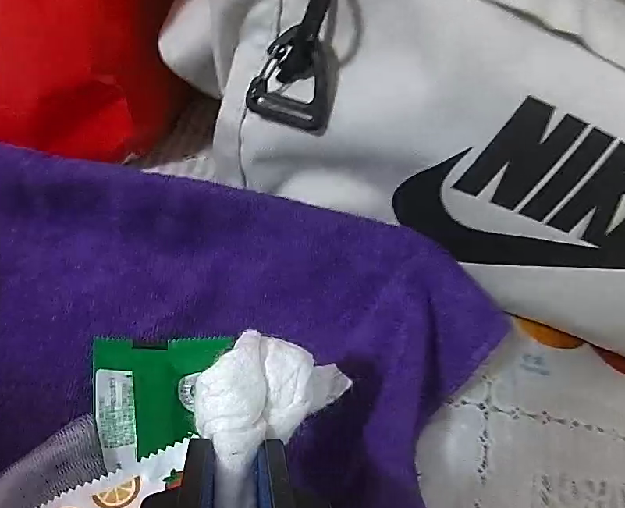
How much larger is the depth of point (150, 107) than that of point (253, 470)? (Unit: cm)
13.3 centimeters
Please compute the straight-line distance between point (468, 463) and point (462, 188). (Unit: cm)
10.1 centimeters
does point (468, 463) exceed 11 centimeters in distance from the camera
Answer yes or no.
yes
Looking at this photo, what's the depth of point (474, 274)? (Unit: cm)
18.4 centimeters
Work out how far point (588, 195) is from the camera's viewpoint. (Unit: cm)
15.4 centimeters
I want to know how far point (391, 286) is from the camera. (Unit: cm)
17.4 centimeters
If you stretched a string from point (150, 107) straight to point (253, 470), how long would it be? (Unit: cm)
20.1 centimeters
